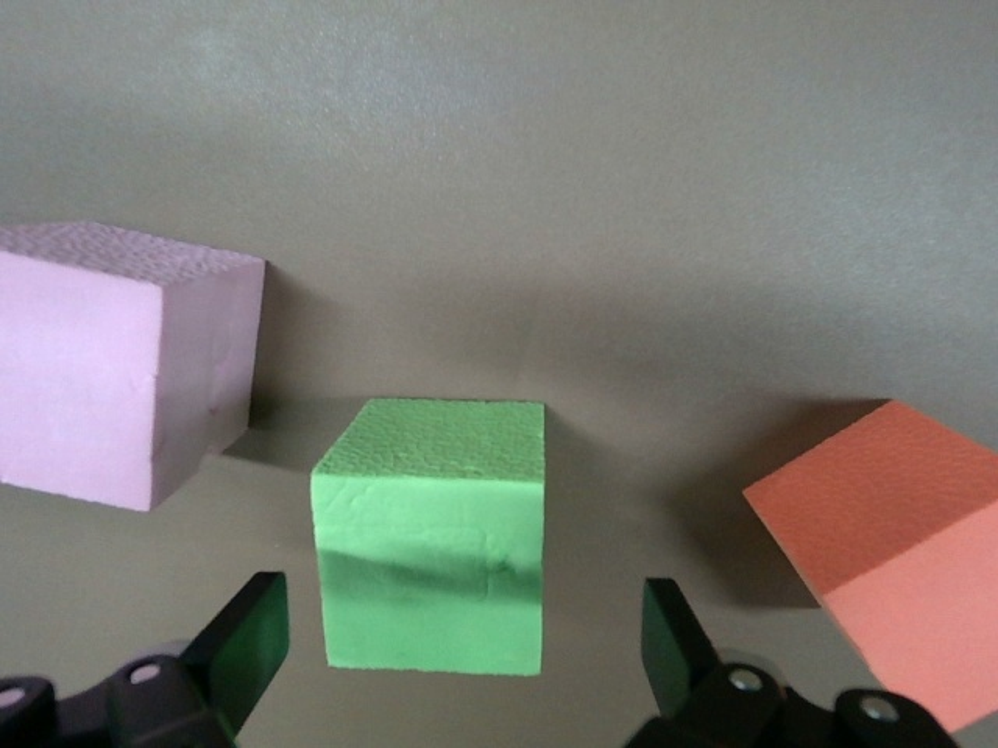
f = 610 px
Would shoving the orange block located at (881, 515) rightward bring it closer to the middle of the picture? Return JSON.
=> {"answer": "no"}
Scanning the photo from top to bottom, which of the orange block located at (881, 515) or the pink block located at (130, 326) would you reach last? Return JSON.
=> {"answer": "the orange block"}
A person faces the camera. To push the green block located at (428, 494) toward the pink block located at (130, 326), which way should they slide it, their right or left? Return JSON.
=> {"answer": "right"}
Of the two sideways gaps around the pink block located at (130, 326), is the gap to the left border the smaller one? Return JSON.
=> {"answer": "yes"}
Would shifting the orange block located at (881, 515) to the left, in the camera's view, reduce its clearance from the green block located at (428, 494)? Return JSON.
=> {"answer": "yes"}
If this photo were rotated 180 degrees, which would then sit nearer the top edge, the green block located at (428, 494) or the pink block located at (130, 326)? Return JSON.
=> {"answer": "the green block"}
